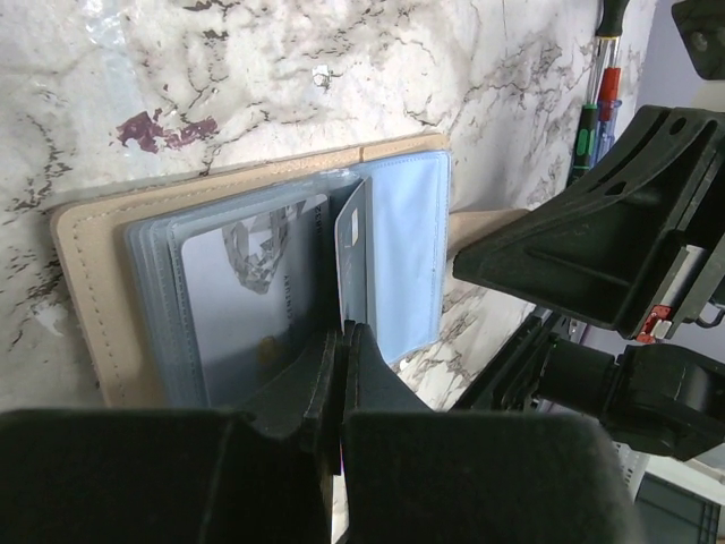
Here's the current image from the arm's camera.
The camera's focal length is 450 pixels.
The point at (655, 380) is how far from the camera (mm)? 357 mm
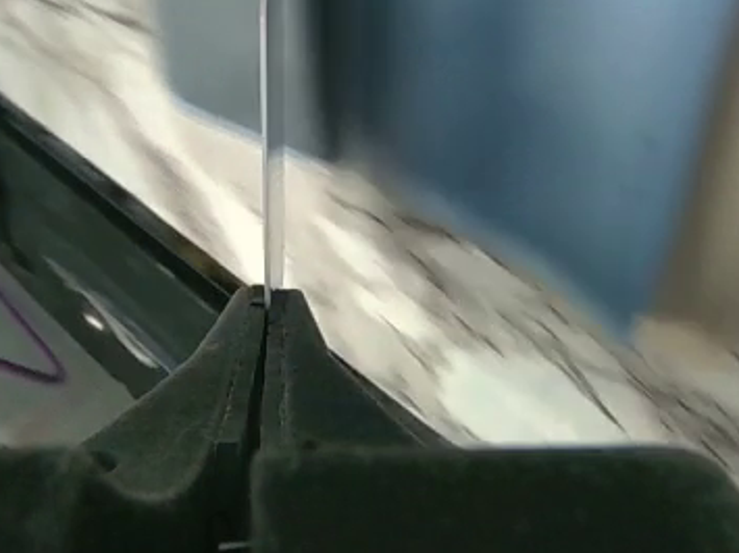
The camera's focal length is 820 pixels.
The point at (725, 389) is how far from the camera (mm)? 155 mm
